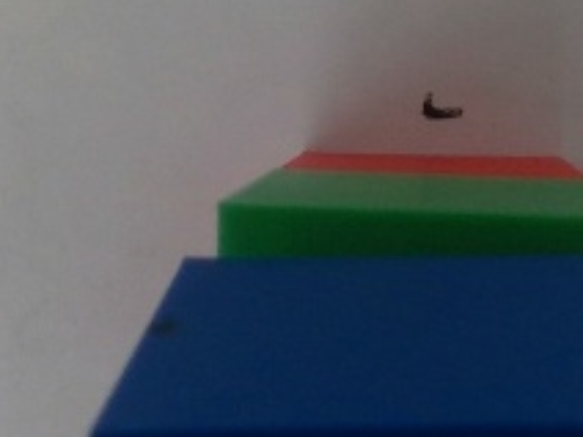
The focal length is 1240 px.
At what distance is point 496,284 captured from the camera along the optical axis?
0.407 feet

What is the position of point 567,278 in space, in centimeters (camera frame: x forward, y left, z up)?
(12.5, -2.8, -0.6)

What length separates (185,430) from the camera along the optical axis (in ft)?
0.280

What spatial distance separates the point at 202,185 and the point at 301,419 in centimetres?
15.5

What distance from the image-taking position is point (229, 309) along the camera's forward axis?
11.6 cm

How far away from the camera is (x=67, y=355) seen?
24.4 centimetres

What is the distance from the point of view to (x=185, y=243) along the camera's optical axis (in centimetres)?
24.0

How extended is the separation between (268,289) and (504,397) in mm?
37

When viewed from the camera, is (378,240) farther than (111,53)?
No

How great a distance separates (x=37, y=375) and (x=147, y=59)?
6.5 centimetres

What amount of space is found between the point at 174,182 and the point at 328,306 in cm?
12.7

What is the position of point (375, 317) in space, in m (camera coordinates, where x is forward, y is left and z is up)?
(0.113, -0.008, -0.009)

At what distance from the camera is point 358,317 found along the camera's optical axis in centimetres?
11.3

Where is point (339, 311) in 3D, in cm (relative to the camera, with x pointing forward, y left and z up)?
(11.6, -0.4, -0.9)

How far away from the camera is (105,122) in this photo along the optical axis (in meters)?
0.240

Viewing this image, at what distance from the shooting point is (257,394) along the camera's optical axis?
0.092 m

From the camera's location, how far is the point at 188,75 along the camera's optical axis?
238 millimetres

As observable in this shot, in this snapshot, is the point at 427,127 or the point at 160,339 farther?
the point at 427,127

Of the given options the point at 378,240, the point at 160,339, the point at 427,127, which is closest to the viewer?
the point at 160,339

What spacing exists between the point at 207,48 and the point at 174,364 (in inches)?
5.71

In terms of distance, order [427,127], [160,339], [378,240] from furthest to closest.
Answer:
[427,127]
[378,240]
[160,339]
